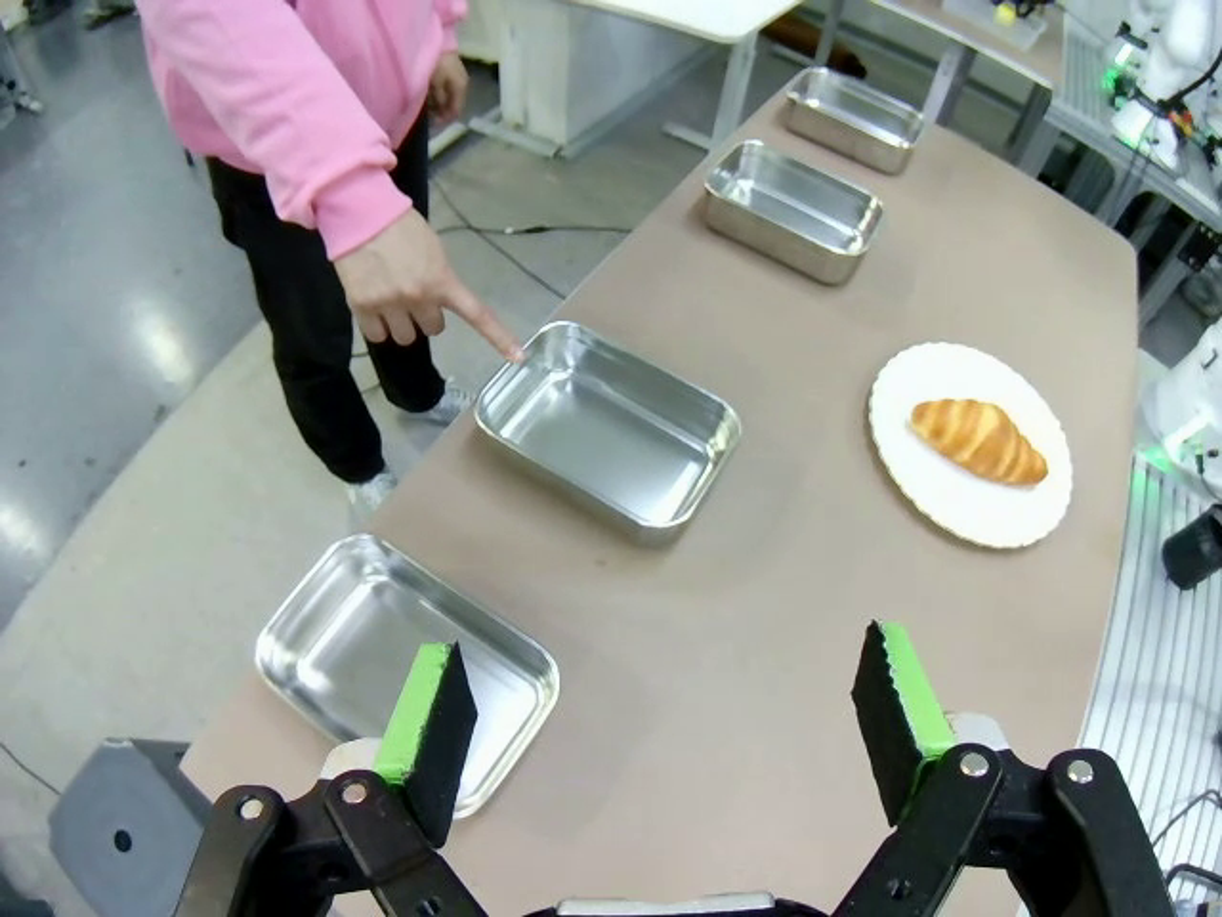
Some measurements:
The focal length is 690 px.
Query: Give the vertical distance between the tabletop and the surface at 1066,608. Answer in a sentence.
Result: Its height is 0.000 m.
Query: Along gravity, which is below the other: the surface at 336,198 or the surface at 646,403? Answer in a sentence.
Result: The surface at 646,403 is lower.
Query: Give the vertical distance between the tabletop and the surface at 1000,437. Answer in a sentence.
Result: It's 0.041 m up.
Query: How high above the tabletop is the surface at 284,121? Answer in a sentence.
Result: Its height is 0.211 m.
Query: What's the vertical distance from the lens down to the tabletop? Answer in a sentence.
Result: It's 0.480 m up.
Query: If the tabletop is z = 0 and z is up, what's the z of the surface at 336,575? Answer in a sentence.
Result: Its height is 0.038 m.
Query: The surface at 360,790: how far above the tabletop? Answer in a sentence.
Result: It's 0.364 m up.
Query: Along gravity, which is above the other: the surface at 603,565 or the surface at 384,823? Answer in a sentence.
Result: It's the surface at 384,823.
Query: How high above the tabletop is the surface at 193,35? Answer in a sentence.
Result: Its height is 0.275 m.
